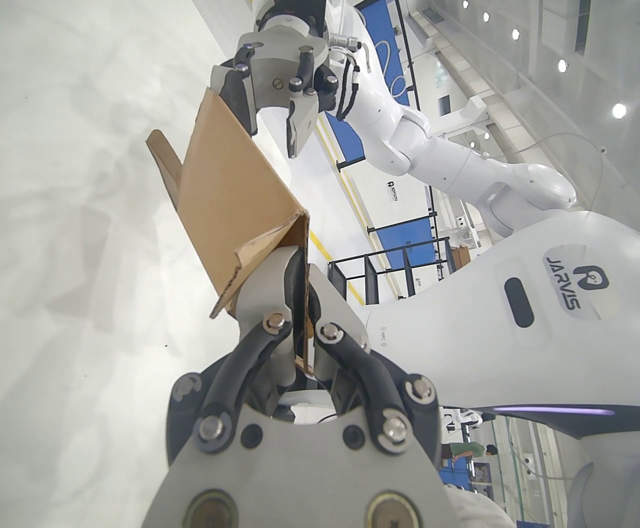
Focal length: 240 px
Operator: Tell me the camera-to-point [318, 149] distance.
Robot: roughly 2.8 m
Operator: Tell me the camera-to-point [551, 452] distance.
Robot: roughly 3.4 m
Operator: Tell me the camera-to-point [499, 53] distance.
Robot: roughly 4.0 m
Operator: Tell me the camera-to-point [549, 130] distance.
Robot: roughly 3.4 m
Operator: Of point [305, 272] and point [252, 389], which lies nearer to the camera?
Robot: point [252, 389]
